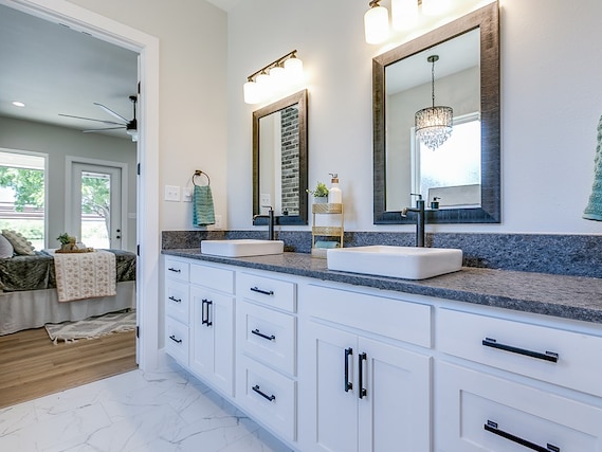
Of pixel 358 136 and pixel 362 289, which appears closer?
pixel 362 289

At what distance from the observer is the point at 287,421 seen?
1.34 metres

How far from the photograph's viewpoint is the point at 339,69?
1.89m

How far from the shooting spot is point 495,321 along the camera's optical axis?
80 cm

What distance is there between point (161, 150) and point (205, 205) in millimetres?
492

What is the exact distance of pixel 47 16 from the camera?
1.94 metres

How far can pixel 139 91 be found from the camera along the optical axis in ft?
7.66

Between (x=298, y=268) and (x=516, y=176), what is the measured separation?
90cm

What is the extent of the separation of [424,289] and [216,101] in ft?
7.79

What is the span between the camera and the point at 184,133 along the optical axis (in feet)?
8.18

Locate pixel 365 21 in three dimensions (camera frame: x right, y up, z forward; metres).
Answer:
(0.32, 1.01, 1.63)

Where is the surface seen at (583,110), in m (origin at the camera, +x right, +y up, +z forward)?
(0.95, 0.39, 1.11)

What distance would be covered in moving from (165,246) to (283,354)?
55.2 inches

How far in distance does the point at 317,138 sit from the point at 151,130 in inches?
46.0

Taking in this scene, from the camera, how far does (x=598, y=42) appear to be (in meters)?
1.08

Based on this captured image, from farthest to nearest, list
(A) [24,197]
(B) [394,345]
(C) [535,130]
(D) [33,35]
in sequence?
1. (A) [24,197]
2. (D) [33,35]
3. (C) [535,130]
4. (B) [394,345]

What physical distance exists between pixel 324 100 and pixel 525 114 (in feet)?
3.55

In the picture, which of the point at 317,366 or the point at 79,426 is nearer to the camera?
the point at 317,366

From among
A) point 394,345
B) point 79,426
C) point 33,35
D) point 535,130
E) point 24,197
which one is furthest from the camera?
point 24,197

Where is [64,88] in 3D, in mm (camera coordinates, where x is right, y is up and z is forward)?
(-2870, 1667, 4033)

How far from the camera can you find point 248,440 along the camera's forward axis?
60.4 inches

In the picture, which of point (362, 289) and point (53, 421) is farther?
point (53, 421)

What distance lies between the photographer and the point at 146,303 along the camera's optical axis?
2.28m
